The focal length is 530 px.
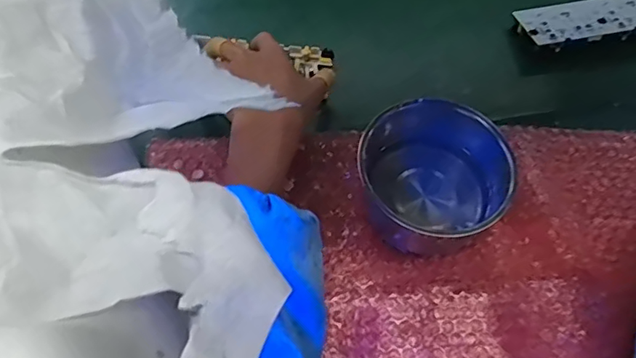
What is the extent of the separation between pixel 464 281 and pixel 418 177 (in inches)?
3.73

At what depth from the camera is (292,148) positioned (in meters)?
0.40

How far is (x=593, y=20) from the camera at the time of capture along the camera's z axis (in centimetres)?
58.0

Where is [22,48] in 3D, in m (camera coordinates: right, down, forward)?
(-0.108, -0.048, 0.192)

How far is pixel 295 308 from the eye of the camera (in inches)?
15.21

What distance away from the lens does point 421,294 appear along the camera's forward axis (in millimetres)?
436

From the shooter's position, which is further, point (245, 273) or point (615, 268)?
point (615, 268)

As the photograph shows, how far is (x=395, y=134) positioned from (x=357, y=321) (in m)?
0.16

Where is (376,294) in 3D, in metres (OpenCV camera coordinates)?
(0.047, 0.091, 0.434)

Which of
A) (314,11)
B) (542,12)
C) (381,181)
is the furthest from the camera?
(314,11)

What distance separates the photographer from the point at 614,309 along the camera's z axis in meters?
0.41

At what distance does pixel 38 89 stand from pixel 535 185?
40.0cm

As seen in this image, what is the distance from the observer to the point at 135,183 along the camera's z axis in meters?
0.17

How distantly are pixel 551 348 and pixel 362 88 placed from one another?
387mm

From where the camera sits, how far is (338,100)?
2.312ft

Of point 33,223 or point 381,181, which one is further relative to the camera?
point 381,181

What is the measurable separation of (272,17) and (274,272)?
0.58 meters

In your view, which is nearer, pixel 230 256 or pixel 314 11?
pixel 230 256

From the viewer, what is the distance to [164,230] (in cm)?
15.9

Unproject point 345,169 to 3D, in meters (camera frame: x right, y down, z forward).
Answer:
(0.025, -0.009, 0.487)

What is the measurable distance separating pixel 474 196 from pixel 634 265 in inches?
5.43

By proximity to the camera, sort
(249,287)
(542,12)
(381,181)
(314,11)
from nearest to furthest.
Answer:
(249,287) < (381,181) < (542,12) < (314,11)

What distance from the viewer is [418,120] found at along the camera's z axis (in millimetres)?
456
